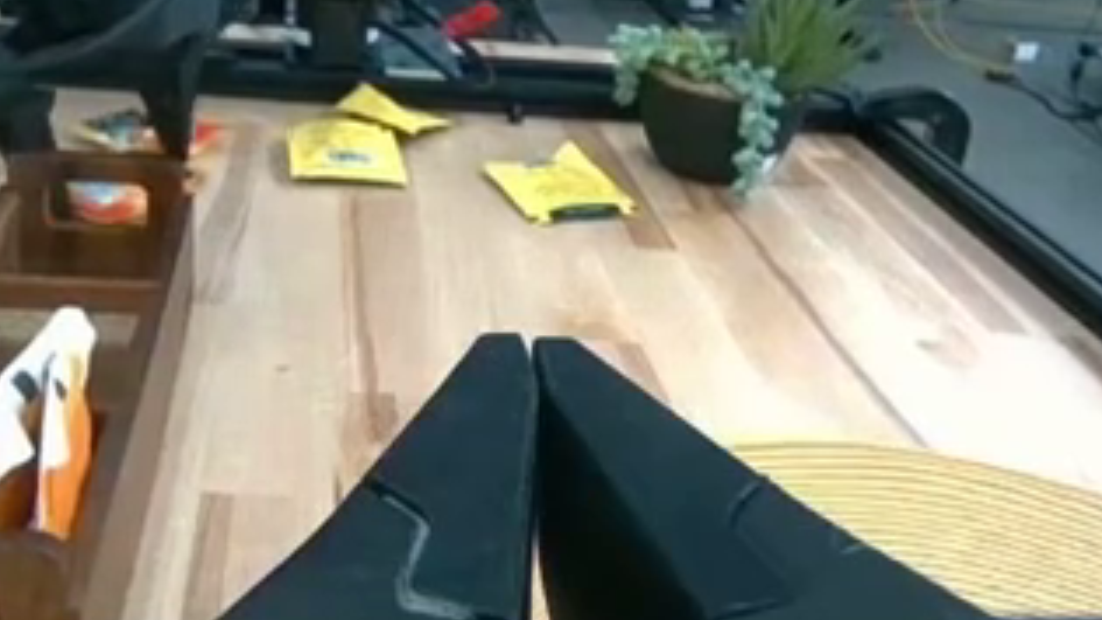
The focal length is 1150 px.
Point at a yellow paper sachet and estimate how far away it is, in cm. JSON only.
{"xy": [344, 152], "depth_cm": 65.2}
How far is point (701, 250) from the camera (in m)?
0.590
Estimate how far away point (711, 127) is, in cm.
65.3
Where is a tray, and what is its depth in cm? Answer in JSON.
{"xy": [22, 572], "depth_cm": 22.9}
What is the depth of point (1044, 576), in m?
0.372
